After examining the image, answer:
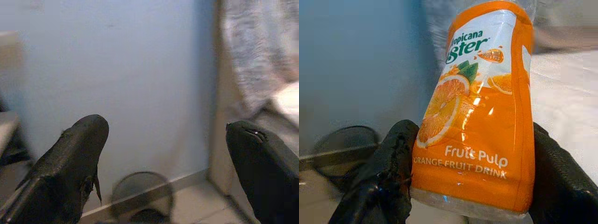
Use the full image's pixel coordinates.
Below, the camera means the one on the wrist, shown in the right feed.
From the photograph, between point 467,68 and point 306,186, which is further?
point 306,186

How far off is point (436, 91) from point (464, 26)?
0.124ft

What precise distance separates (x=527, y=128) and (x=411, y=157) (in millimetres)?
46

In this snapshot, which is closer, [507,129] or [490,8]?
[507,129]

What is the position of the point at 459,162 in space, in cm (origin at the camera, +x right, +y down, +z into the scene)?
(0.3, 1.7, 6.3)

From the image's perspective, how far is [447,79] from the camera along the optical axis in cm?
8.4

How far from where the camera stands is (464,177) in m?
0.063

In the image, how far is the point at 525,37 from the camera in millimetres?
93

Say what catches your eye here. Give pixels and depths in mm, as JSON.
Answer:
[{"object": "orange drink bottle", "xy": [478, 112], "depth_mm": 70}]

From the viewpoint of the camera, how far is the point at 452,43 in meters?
0.098

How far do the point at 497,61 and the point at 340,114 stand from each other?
86.9 centimetres

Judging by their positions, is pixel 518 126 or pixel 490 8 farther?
pixel 490 8

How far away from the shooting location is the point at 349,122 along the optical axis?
824mm

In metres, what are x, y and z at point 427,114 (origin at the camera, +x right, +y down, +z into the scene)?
(-0.009, 0.002, 0.083)

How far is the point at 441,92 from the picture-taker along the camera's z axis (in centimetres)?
8.3

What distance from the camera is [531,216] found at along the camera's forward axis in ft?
0.229

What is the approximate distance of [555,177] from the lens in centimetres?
6.1

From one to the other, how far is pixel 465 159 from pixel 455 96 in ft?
0.084
